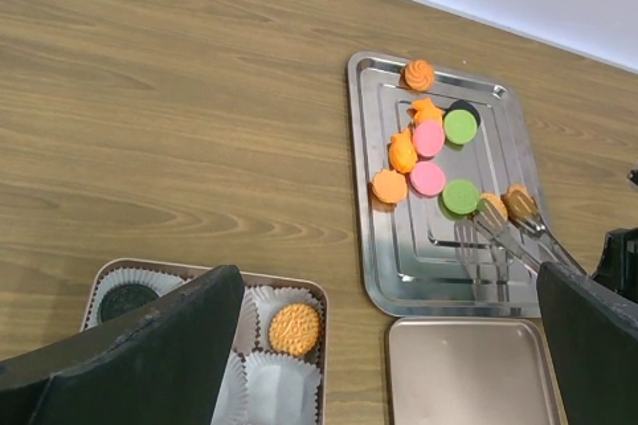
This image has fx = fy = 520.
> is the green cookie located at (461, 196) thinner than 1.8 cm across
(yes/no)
No.
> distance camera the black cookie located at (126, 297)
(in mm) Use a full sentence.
In camera coordinates, the black cookie located at (126, 297) has a depth of 408 mm.
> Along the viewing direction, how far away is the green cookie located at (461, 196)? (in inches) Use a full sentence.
The green cookie located at (461, 196) has a depth from the camera of 23.8 in.
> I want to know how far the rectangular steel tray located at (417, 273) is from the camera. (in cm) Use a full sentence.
In this image, the depth of the rectangular steel tray located at (417, 273) is roughly 54.6 cm.
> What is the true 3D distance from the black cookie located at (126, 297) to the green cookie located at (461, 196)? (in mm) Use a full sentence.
Measured point to point, the black cookie located at (126, 297) and the green cookie located at (461, 196) are 362 mm apart.
